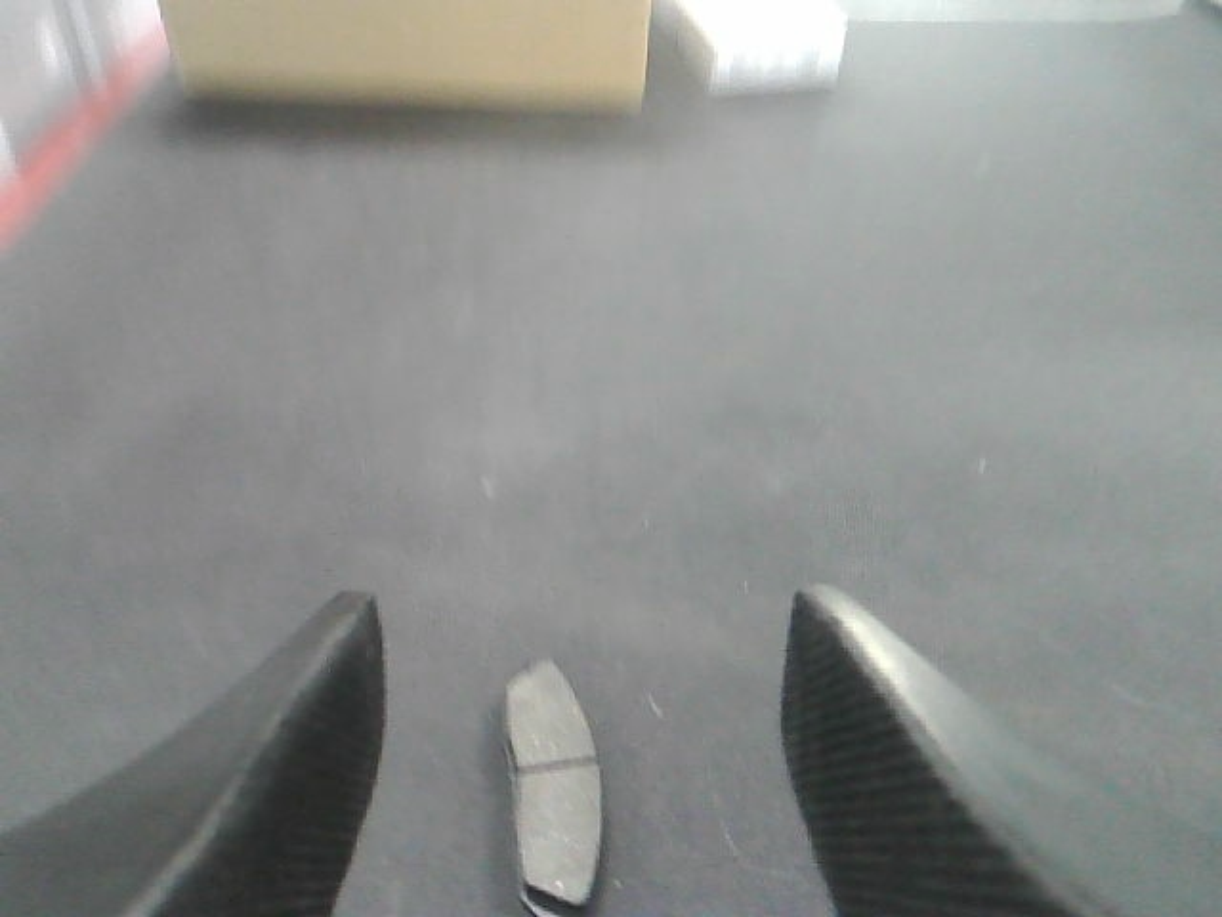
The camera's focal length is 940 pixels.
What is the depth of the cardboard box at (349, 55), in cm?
89.8
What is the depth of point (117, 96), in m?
0.934
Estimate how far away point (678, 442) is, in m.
0.545
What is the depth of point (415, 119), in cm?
90.8
